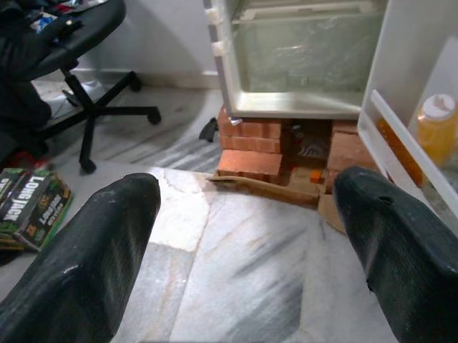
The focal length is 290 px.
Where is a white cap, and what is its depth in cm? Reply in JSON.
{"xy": [439, 106], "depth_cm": 39.4}
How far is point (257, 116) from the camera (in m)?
0.86
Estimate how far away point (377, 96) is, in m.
0.56
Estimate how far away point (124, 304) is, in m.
0.08
